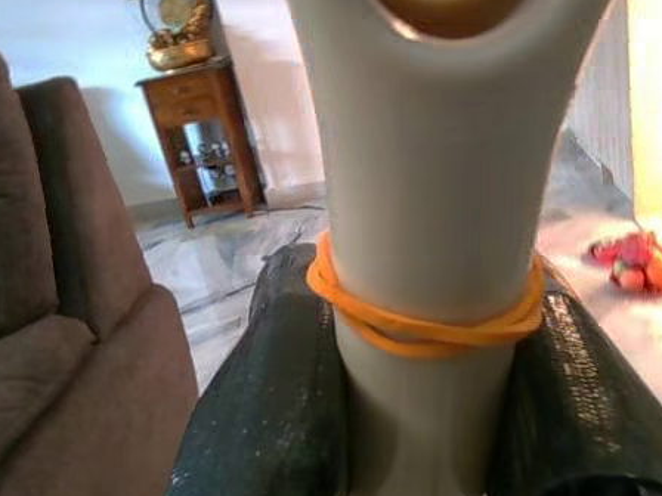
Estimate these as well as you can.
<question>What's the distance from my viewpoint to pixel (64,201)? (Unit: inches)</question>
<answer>about 34.9 in</answer>
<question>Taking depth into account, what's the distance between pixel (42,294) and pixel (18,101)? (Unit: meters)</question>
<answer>about 0.274 m</answer>
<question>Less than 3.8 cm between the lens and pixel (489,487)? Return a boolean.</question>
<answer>false</answer>
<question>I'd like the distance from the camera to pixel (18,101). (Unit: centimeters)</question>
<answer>about 86.2 cm</answer>
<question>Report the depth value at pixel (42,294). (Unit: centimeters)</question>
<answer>about 84.9 cm</answer>
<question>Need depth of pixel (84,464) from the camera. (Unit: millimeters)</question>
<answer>about 811 mm</answer>
